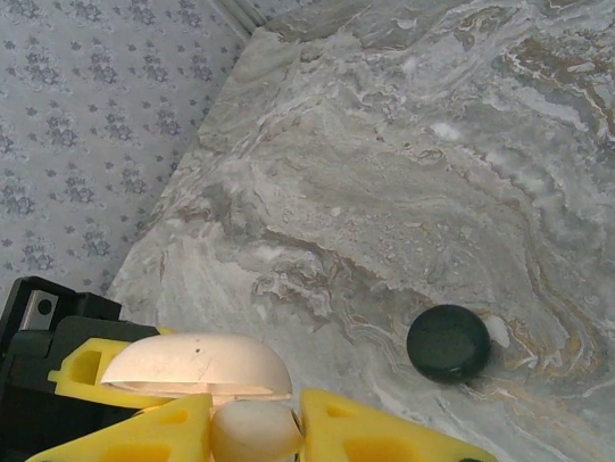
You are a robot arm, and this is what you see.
Confirm or deny: the black round disc is wider than 100 millimeters. Format: JSON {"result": false}
Nearer to camera: the black round disc, or the lid seen at (179, 364)? Format: JSON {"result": "lid"}
I'd like to know the distance between the black round disc seen at (449, 341) and the lid seen at (179, 364). Measure in mm. Format: JSON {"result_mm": 213}
